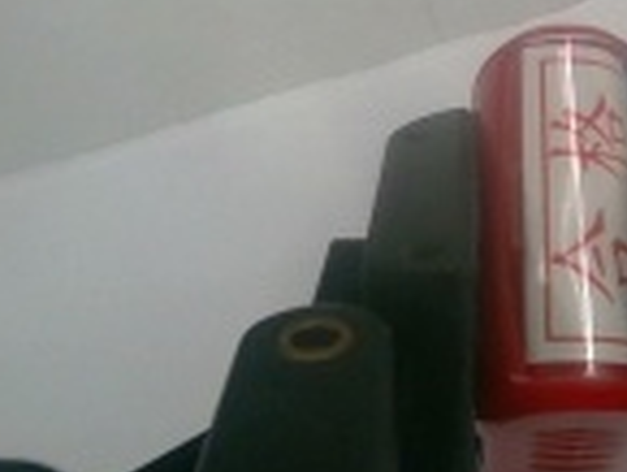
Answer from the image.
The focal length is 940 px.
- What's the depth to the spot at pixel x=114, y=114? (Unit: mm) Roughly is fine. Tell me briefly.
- About 164 millimeters from the camera.
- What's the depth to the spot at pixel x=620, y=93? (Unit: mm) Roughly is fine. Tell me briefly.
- About 92 millimeters.
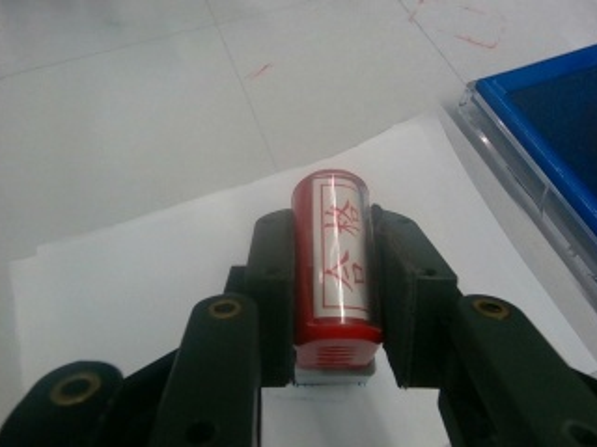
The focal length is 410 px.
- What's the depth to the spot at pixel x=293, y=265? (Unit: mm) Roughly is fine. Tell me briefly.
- About 84 millimeters from the camera.
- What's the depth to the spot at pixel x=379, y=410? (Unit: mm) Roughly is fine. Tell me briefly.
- About 110 millimeters.
